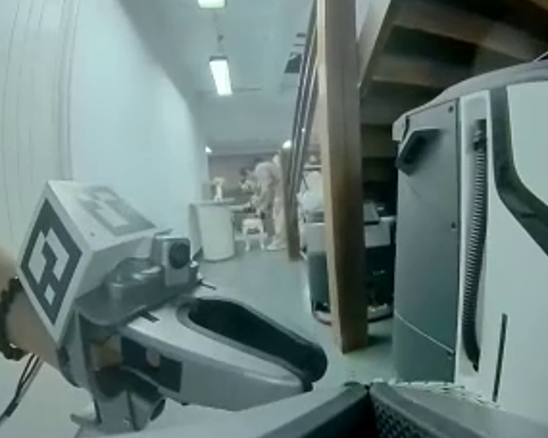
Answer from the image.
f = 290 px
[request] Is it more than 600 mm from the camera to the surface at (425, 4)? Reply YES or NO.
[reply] YES.
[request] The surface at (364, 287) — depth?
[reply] About 1332 mm.
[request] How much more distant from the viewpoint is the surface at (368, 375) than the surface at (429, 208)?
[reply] About 504 mm.
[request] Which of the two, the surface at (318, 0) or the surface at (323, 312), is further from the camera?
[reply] The surface at (323, 312).
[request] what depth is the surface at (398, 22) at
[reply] About 903 mm.
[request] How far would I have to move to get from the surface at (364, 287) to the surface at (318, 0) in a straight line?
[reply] About 1362 mm.
